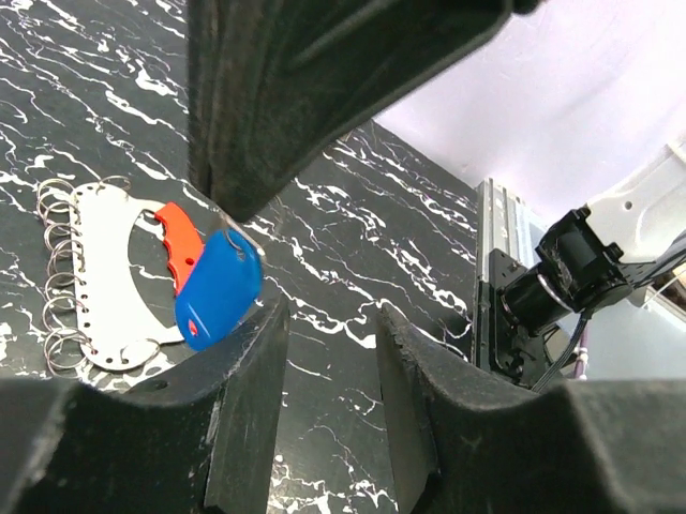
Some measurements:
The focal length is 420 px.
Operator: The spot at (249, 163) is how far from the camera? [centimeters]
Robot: approximately 9.1 centimeters
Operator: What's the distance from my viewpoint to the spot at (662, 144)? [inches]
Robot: approximately 23.7 inches
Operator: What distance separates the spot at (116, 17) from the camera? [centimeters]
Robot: approximately 46.9 centimeters
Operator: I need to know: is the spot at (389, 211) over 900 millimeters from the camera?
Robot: no
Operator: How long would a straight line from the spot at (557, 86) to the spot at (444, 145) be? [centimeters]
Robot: approximately 17.6 centimeters
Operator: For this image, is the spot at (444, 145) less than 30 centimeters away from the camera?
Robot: no
